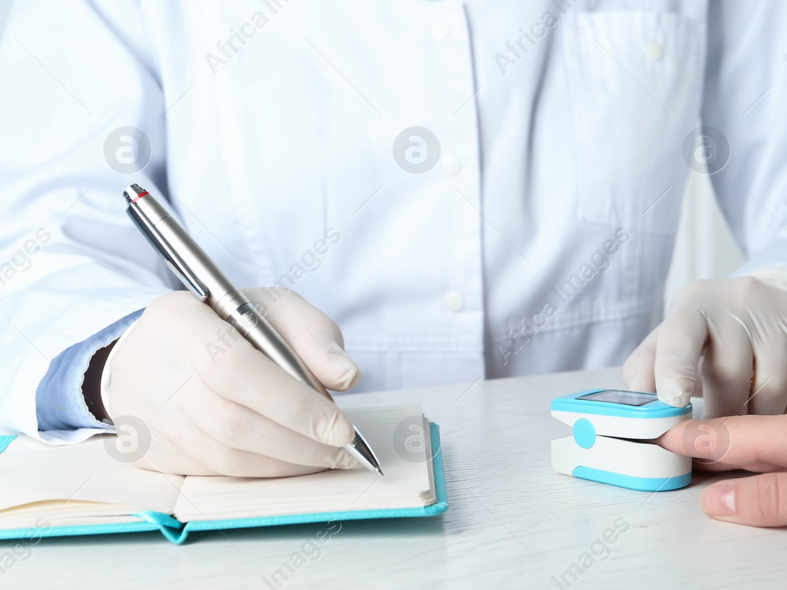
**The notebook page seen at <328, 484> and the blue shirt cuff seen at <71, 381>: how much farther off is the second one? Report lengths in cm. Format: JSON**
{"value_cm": 6.8}

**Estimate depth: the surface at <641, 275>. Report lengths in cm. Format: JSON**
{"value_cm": 69.9}

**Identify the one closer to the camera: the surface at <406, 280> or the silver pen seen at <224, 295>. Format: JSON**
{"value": "silver pen seen at <224, 295>"}

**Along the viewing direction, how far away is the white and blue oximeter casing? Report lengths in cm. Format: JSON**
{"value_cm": 40.8}

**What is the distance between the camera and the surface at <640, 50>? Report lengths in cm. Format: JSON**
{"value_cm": 65.8}

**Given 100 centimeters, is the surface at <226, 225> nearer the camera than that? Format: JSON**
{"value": true}

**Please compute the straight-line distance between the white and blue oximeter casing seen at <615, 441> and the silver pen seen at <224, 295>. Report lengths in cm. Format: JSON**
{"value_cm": 15.3}

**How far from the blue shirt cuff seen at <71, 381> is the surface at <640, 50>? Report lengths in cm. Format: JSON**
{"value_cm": 35.9}

